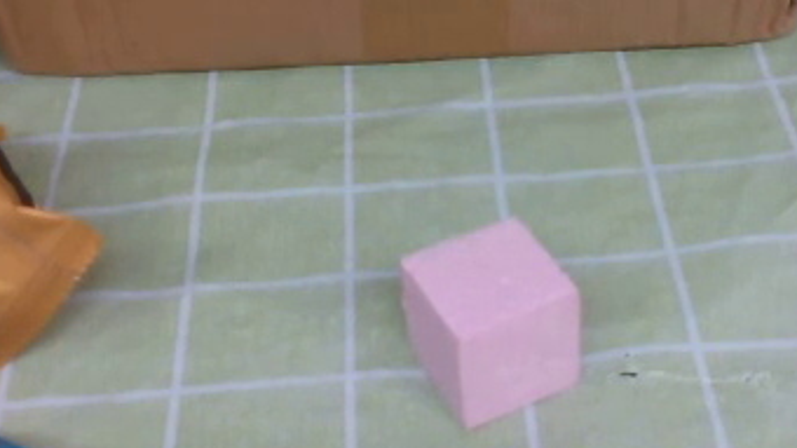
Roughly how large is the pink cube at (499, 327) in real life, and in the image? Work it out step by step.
Real size ≈ 4.8 cm
Edges: (461, 238), (531, 402)
Size in the image = √((531 − 461)² + (402 − 238)²) = 178 px
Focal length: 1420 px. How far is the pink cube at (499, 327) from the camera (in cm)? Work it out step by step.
Distance = focal length × real size ÷ size in the image = 1420 × 4.8 ÷ 178 = 38.3 cm
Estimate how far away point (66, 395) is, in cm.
39.4
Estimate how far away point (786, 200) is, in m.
0.453
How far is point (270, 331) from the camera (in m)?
0.412
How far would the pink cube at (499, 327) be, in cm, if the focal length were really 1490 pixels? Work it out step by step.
Distance = focal length × real size ÷ size in the image = 1490 × 4.8 ÷ 178 = 40.2 cm
